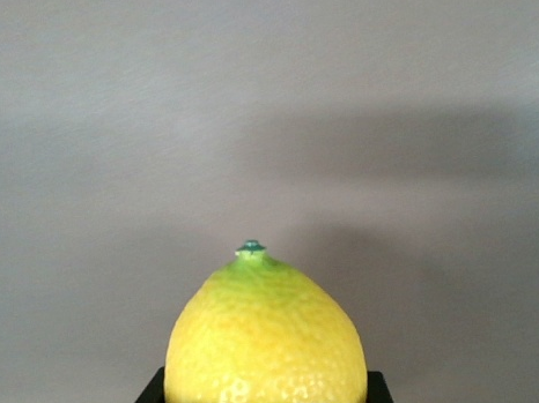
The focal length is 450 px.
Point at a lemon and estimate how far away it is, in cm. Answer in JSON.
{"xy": [265, 379], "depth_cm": 11.0}
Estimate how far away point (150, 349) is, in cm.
22.7
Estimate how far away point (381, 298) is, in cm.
21.8
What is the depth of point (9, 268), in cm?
21.9
